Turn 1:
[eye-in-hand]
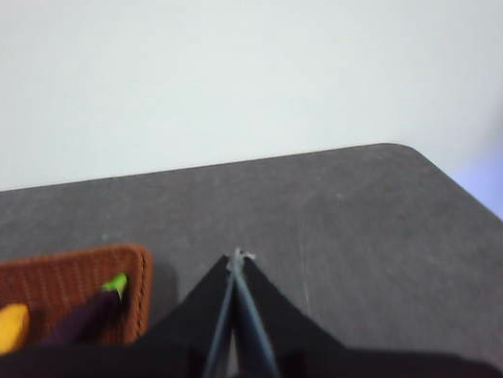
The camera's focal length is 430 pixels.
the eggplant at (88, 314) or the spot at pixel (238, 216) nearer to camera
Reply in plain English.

The eggplant at (88, 314) is closest.

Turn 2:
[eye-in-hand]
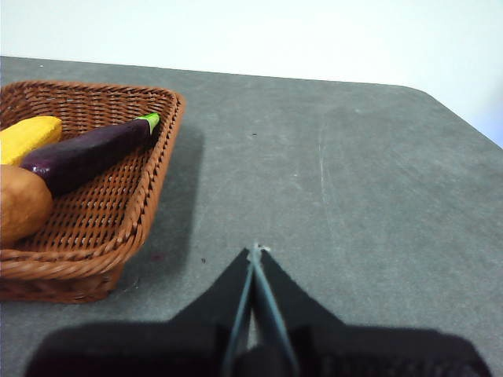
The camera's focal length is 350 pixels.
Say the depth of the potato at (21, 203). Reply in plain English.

Close to 9.2 inches.

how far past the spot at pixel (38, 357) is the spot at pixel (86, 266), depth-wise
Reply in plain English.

About 5.5 inches.

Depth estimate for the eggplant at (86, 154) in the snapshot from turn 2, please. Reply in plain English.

Looks like 12.3 inches.

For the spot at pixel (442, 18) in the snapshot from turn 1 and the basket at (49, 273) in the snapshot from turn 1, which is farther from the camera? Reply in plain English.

I'd go with the spot at pixel (442, 18) in the snapshot from turn 1.

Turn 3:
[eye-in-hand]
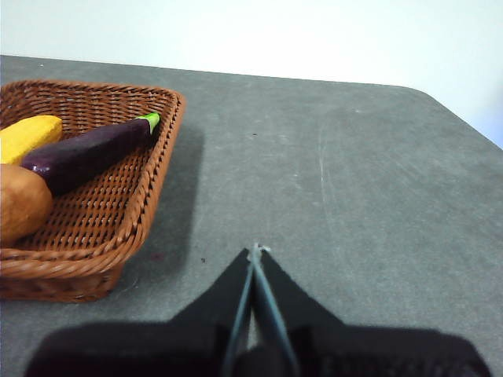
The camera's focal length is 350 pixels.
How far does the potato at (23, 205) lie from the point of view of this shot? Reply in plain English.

About 9.3 inches from the camera.

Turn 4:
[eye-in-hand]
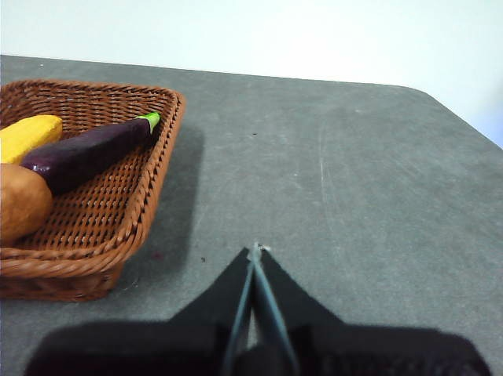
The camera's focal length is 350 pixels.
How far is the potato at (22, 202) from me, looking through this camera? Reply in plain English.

Its depth is about 9.3 inches.

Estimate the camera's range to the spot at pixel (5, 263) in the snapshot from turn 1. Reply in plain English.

About 18.0 inches from the camera.

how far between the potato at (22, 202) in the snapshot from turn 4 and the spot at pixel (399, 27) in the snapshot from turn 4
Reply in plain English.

Approximately 26.9 inches.

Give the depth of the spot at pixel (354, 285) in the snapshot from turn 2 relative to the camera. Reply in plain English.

It's about 11.0 inches away.

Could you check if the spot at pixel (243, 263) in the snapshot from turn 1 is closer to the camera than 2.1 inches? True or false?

false

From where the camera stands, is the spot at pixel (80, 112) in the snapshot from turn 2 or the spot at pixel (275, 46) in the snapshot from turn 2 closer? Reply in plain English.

The nearer one is the spot at pixel (80, 112) in the snapshot from turn 2.

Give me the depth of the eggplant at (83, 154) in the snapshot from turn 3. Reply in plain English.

Looks like 12.2 inches.

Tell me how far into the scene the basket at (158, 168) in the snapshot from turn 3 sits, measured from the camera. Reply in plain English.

11.4 inches or so.

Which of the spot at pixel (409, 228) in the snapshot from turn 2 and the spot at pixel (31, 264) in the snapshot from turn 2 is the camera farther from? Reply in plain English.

the spot at pixel (409, 228) in the snapshot from turn 2

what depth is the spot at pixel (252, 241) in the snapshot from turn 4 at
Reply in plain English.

About 12.1 inches.

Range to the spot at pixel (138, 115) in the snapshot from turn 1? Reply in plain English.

27.9 inches from the camera.

